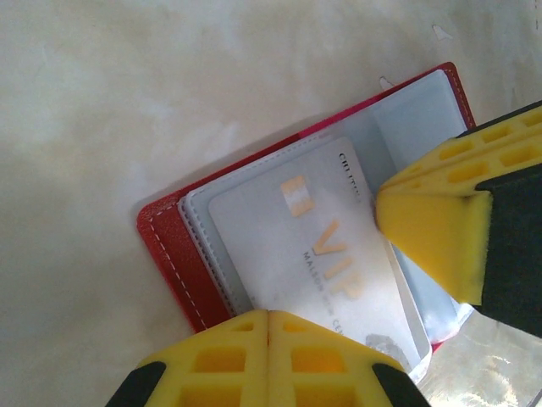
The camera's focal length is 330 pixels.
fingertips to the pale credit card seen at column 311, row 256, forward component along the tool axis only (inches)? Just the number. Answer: 0.7
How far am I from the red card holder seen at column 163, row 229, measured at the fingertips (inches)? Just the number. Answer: 1.6
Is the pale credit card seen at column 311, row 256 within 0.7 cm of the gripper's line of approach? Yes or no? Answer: no
